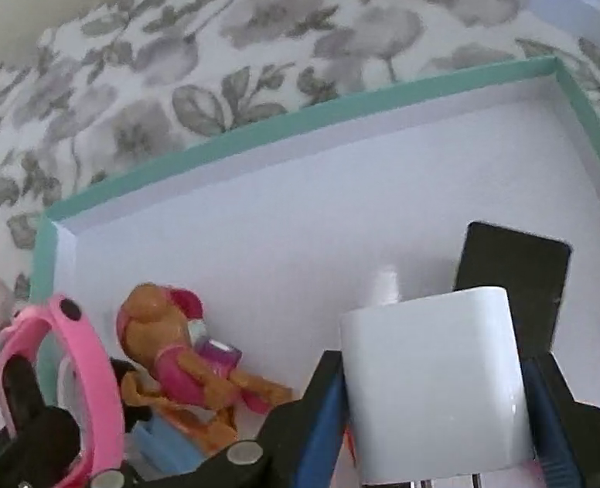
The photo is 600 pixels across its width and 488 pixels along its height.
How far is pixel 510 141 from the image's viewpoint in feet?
0.69

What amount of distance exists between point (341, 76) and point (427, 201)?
0.305 ft

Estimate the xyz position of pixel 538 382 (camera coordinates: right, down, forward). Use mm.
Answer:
(52, 32, 93)

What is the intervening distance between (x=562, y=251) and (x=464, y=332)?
8.0 cm

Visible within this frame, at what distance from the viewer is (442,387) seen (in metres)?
0.10

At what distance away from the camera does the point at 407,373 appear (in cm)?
10.3

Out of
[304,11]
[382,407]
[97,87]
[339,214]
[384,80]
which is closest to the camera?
[382,407]

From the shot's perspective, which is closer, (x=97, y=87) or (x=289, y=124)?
(x=289, y=124)

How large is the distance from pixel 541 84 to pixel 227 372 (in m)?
0.20

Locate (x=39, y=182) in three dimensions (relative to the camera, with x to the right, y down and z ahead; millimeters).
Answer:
(-191, -42, 304)

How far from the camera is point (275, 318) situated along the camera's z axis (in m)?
0.21

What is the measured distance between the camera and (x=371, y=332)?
0.11m

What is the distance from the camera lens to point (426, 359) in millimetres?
103

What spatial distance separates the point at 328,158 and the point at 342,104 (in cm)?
3.0

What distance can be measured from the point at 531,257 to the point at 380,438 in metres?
0.10

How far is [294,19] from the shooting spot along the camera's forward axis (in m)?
0.29

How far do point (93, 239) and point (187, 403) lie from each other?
133mm

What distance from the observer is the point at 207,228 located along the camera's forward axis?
24.1cm

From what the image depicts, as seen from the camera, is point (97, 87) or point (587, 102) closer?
point (587, 102)

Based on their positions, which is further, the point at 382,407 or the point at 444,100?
the point at 444,100

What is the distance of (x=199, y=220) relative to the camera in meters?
0.24

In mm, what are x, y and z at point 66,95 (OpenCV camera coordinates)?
(-194, -113, 338)

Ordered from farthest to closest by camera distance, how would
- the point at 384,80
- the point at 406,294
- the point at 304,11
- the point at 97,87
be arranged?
the point at 97,87 > the point at 304,11 > the point at 384,80 > the point at 406,294
